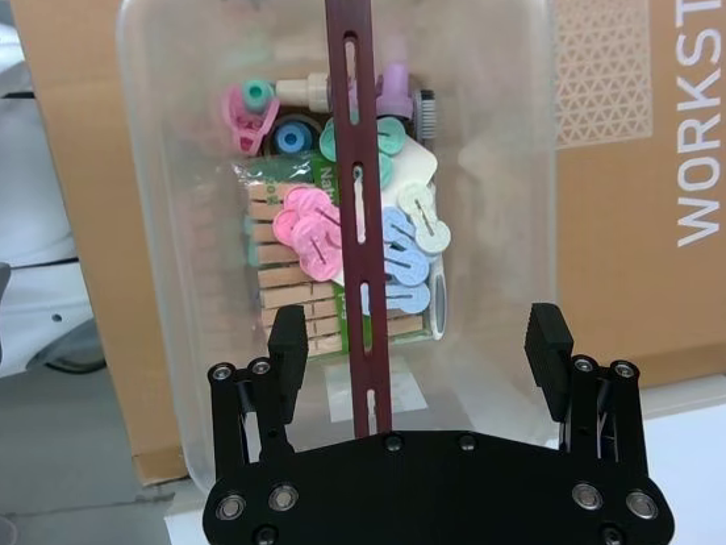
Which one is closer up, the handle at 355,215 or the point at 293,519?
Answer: point at 293,519
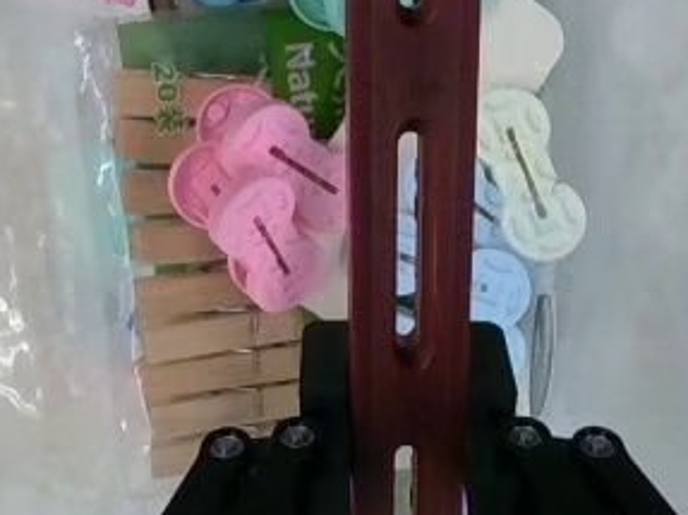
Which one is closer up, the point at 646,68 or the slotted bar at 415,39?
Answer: slotted bar at 415,39
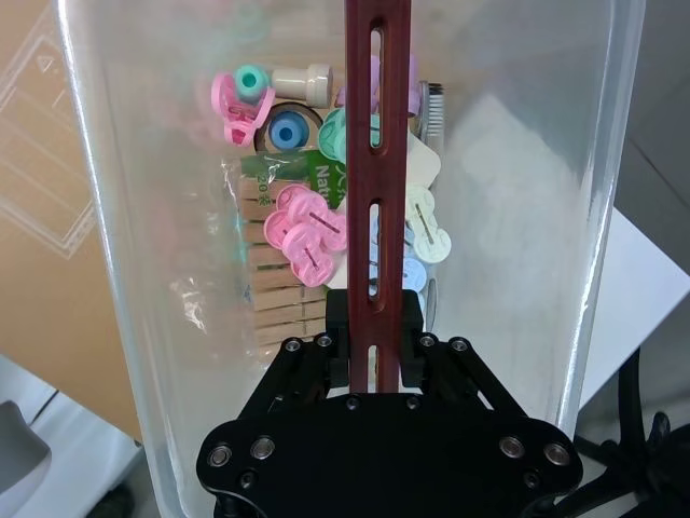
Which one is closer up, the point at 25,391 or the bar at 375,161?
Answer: bar at 375,161
